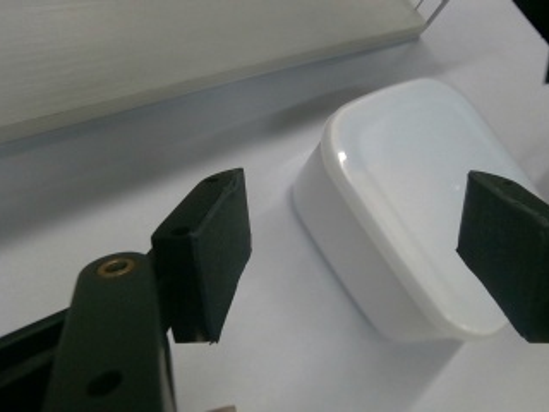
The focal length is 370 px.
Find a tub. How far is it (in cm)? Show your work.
Location: (414, 206)
Edge pixels: (344, 107), (503, 326)
Size in the image = sqrt((503 - 344)^2 + (326 - 107)^2) = 271 px
Actual size: about 12.1 cm
Depth = focal length * actual size / size in the image = 370 * 12.1 / 271 = 16.5 cm
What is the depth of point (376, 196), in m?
0.16
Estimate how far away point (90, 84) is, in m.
0.19
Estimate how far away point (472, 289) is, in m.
0.16
